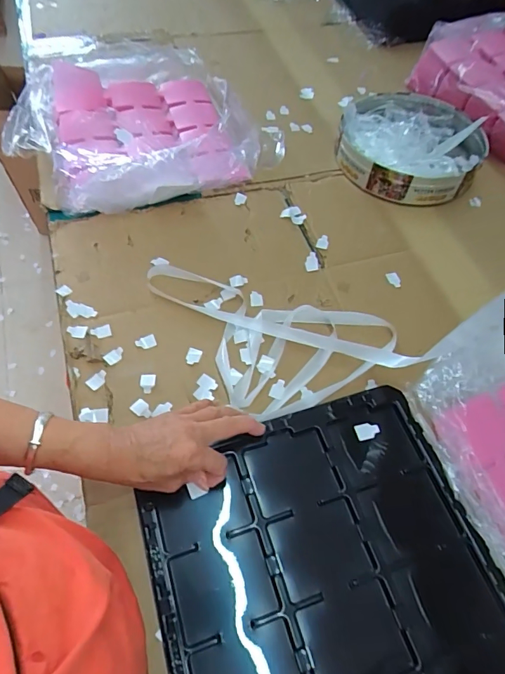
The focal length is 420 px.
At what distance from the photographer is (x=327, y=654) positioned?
398mm

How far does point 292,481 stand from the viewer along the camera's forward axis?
1.603ft

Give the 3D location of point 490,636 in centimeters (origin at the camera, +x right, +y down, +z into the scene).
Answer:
(23.2, 29.3, 41.5)

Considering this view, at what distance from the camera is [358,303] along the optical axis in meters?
0.655

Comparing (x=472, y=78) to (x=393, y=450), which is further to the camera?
(x=472, y=78)

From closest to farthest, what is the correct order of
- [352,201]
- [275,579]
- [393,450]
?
[275,579] → [393,450] → [352,201]

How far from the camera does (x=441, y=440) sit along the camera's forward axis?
50.7 centimetres

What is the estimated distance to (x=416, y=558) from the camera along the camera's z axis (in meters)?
0.454

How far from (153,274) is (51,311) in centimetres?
104.4

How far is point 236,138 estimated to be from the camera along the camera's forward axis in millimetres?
768

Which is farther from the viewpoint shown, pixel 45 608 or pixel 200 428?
pixel 200 428

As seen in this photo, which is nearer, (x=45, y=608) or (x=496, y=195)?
(x=45, y=608)

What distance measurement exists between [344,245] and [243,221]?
0.196m

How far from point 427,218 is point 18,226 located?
1.636 m

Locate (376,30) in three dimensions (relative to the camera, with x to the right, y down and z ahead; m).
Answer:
(0.309, -0.762, 1.056)

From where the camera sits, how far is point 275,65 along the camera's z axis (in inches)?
39.58

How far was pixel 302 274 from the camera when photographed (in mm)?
672

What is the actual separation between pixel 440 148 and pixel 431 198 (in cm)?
14.8

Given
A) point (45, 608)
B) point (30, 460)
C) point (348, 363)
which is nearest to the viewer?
point (45, 608)

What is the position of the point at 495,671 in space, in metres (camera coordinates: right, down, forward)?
(0.230, 0.316, 0.401)

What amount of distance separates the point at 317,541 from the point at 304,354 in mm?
262

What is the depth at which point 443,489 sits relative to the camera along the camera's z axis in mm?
477

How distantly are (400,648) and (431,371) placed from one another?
31.2 centimetres
